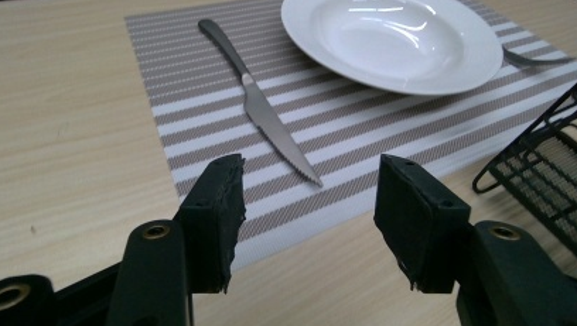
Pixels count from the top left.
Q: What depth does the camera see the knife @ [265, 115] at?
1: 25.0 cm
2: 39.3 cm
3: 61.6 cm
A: 1
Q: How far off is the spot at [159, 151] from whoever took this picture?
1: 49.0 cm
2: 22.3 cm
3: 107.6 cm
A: 2
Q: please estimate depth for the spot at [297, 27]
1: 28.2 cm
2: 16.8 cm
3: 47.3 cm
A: 1
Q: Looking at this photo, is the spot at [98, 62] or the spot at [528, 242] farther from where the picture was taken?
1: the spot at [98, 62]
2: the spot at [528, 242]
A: 1
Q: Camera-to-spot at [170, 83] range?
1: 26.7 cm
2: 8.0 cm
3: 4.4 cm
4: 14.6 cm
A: 1
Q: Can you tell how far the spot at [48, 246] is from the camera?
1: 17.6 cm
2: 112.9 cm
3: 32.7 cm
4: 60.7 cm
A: 1
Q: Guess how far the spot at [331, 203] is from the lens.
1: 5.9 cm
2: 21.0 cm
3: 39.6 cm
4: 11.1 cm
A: 2
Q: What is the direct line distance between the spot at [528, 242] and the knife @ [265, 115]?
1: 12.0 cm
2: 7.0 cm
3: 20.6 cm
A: 3
